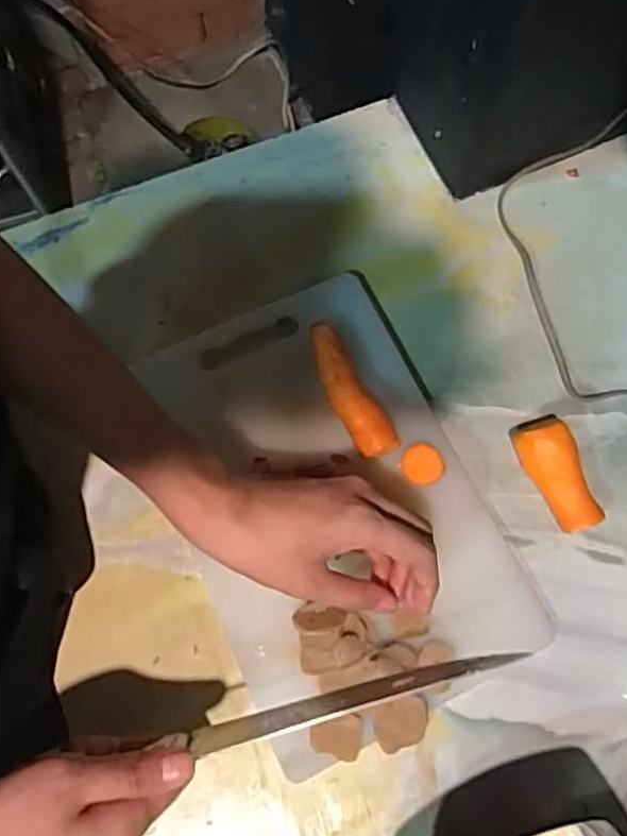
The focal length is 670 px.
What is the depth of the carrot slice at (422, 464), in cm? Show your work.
Edge pixels: (399, 464), (445, 464)
True size ≈ 3.1 cm
Size in the image = 445 − 399 = 46 px
Distance = focal length × true size / size in the image = 670 × 3.1 / 46 = 45.2 cm
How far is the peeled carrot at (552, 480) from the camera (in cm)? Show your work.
Edge pixels: (534, 419), (579, 532)
True size ≈ 8.2 cm
Size in the image = √((579 − 534)² + (532 − 419)²) = 122 px
Distance = focal length × true size / size in the image = 670 × 8.2 / 122 = 45.0 cm
